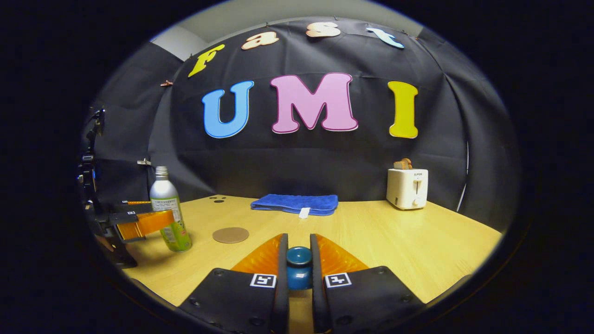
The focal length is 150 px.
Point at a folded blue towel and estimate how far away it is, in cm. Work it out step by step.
Pixel: (297, 204)
Endpoints: (250, 204), (337, 205)
Size in the image = √((337 - 250)² + (205 - 204)²) = 87 px
Actual size ≈ 37.3 cm
Distance = focal length · actual size / size in the image = 150 · 37.3 / 87 = 64.3 cm
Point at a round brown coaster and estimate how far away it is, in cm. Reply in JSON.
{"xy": [230, 234], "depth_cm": 33.6}
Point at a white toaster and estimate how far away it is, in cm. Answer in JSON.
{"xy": [409, 188], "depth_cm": 44.3}
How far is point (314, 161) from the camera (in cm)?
68.8
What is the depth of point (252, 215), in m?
0.54
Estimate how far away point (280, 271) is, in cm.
7.7
